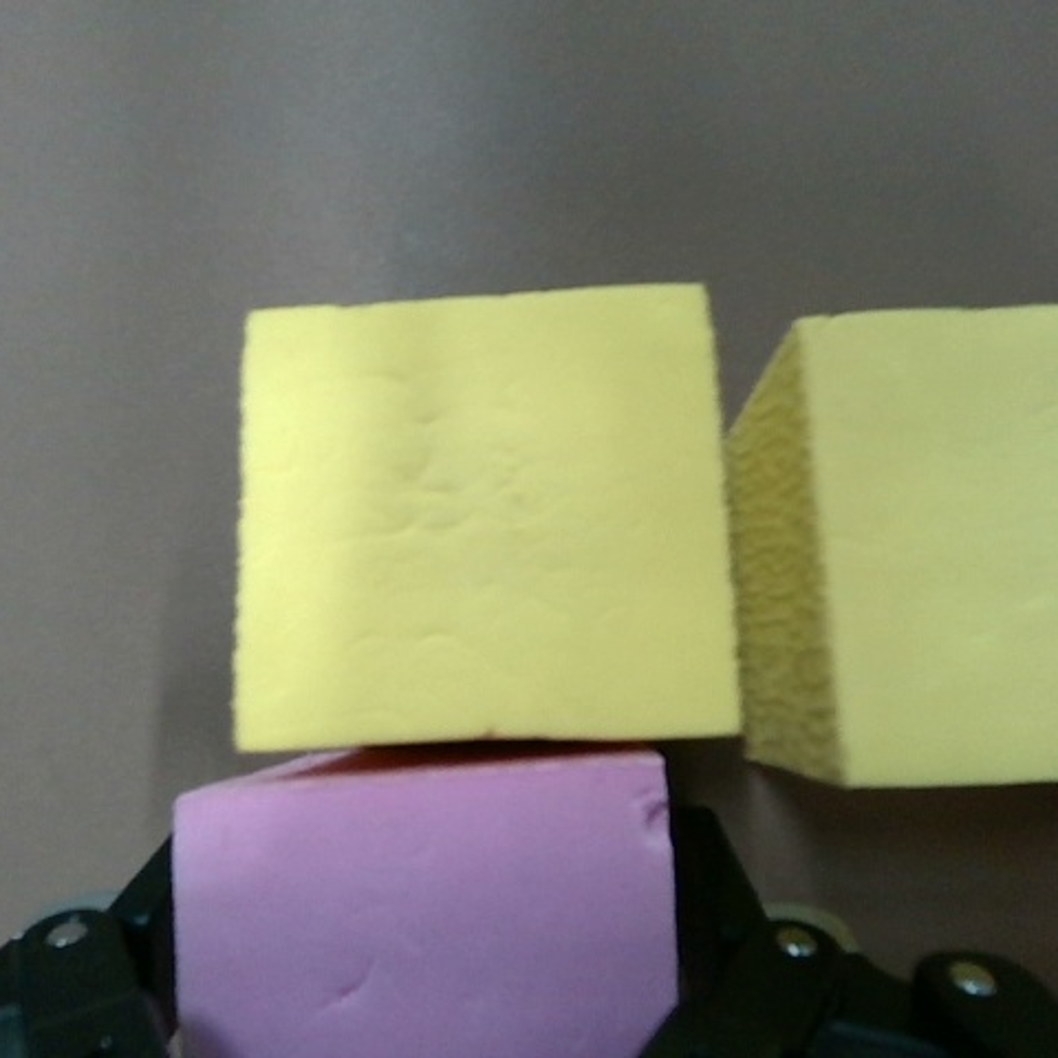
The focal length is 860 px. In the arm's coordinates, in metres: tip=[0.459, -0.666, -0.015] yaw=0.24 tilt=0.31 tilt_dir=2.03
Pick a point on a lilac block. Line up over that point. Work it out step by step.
Lilac block: pixel (463, 898)
Where the gripper would land: (453, 861)
Error right in the image ~ 0.010 m
Error up in the image ~ 0.004 m
Image right, in the arm's axes = (cos(yaw), sin(yaw)) = (cos(0.24), sin(0.24)) = (0.971, 0.238)
Image up, in the arm's axes = (-sin(yaw), cos(yaw)) = (-0.238, 0.971)
Move = error right * image right + error up * image up = 0.010 * (0.971, 0.238) + 0.004 * (-0.238, 0.971) = (0.009, 0.006) m
New position = tip + move = (0.459, -0.666) + (0.009, 0.006) = (0.468, -0.660) m
Length of the move = sqrt(0.009**2 + 0.006**2) = 0.011 m
Lined up already (within 0.02 m)? 0.011 < 0.02, so yes
